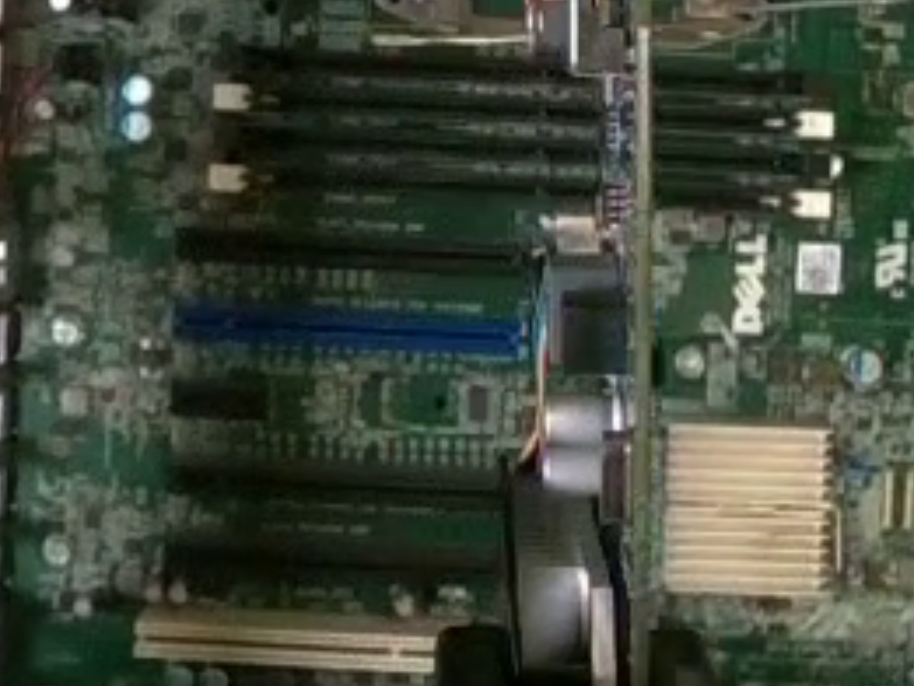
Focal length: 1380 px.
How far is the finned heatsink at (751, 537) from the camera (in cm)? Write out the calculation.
Actual size: about 4.6 cm
Edge pixels: (751, 425), (751, 600)
Apparent size = 600 - 425 = 175 px
Distance from the camera = focal length * actual size / apparent size = 1380 * 4.6 / 175 = 36.3 cm
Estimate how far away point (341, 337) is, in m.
0.365
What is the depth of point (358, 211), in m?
0.365
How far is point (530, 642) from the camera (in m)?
0.132
